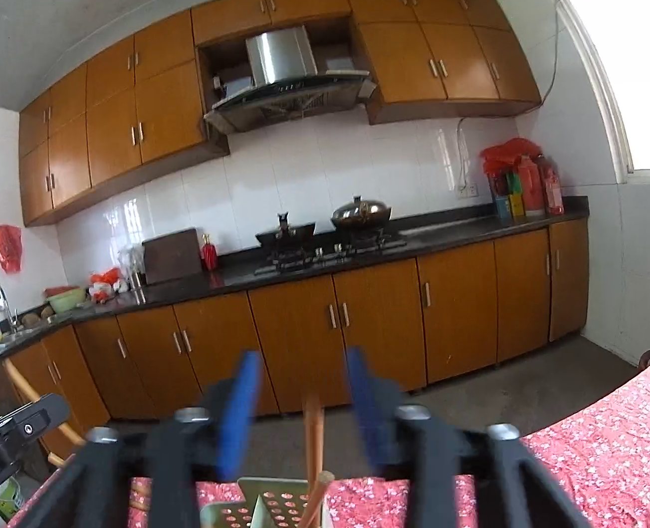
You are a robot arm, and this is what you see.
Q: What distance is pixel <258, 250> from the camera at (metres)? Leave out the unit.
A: 1.79
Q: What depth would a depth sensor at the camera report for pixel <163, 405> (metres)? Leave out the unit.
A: 1.37
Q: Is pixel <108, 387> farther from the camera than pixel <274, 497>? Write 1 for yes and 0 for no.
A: 1
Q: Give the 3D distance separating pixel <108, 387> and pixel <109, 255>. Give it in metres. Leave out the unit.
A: 0.94
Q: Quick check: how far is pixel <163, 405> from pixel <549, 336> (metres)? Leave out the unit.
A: 2.16
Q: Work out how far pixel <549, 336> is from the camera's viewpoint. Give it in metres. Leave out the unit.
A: 1.36
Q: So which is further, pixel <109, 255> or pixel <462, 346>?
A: pixel <109, 255>
